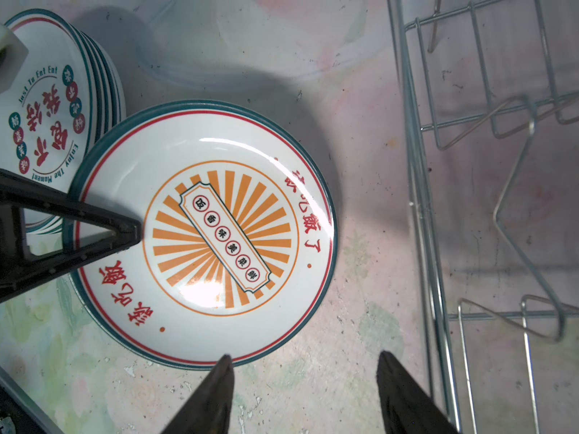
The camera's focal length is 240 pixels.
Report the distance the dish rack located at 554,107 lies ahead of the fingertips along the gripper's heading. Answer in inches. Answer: Still 4.2 inches.
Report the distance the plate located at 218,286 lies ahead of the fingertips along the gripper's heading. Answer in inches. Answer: Still 3.2 inches.
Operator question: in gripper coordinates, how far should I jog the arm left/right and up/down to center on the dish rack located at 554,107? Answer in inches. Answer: Go 6.3 inches to the right and 3.2 inches up.
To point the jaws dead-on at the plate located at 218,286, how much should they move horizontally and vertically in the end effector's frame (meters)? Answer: To line the gripper up with the plate located at 218,286 in its own frame, it should move 0.060 meters to the left and 0.030 meters down.
